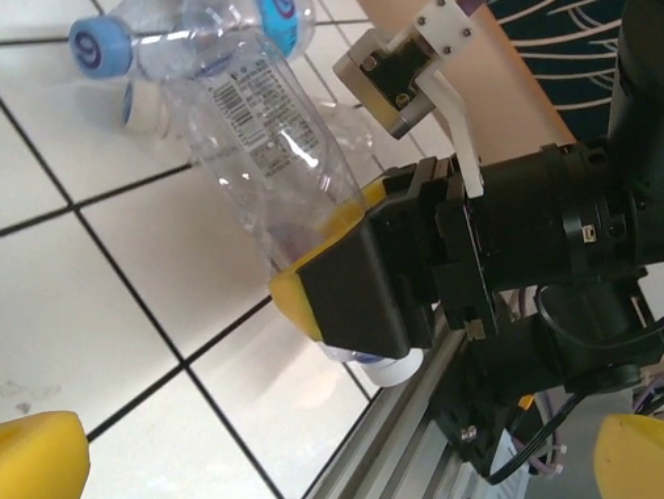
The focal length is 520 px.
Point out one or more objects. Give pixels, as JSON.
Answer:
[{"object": "clear bottle", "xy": [268, 129]}]

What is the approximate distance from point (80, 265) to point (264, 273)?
115mm

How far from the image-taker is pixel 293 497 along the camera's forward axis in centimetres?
28.3

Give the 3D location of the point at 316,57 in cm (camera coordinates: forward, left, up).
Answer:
(51.7, 1.5, 19.2)

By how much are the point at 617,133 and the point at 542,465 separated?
1.235 feet

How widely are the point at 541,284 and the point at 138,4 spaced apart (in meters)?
0.28

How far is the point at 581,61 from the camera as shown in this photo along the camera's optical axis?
61.8 centimetres

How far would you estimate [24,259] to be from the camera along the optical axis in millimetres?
240

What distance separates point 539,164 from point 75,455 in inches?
7.47

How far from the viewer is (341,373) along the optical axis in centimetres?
34.9

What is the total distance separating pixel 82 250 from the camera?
262mm

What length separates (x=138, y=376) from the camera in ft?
0.83

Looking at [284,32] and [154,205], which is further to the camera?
[284,32]

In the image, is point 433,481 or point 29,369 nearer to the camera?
point 29,369

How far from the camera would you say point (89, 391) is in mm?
235

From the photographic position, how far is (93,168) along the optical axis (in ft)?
0.94

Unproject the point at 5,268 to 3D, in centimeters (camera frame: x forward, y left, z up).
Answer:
(23.3, 14.7, -0.9)

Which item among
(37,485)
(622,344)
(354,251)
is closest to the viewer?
(37,485)
